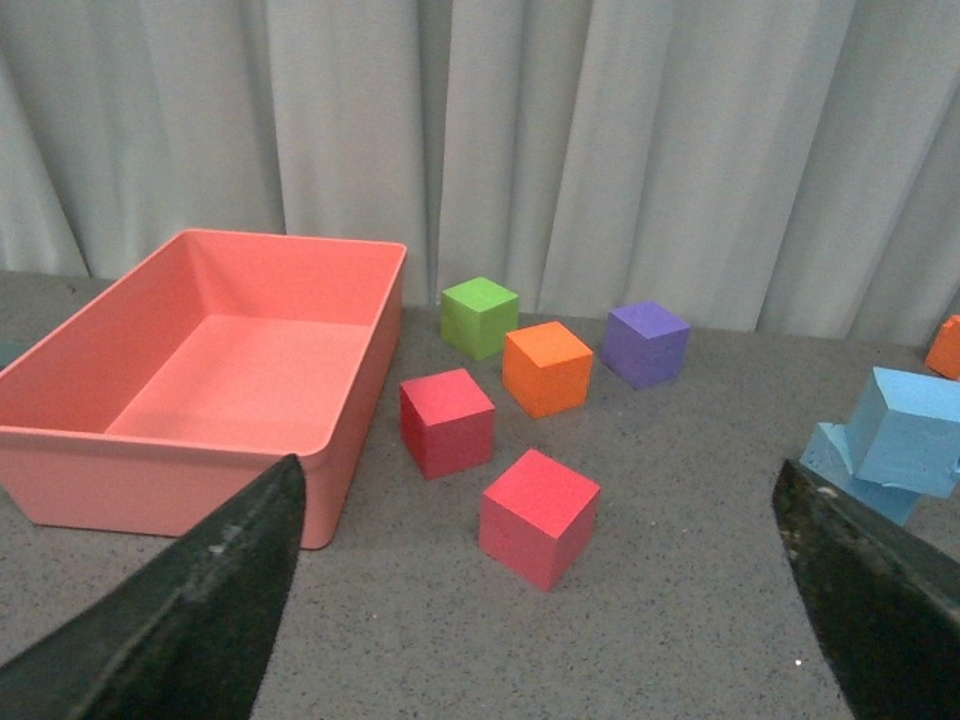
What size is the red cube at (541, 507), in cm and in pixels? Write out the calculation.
Real size ≈ 8.0 cm
Endpoints: (505, 564), (568, 467)
Size in pixels = √((568 - 505)² + (564 - 467)²) = 116 px
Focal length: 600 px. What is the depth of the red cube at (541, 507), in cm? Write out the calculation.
Depth = focal length · real size / size in pixels = 600 · 8.0 / 116 = 41.4 cm
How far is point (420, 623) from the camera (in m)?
0.382
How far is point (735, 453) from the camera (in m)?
0.535
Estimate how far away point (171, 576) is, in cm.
6.9
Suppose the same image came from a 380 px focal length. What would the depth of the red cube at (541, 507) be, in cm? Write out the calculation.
Depth = focal length · real size / size in pixels = 380 · 8.0 / 116 = 26.2 cm
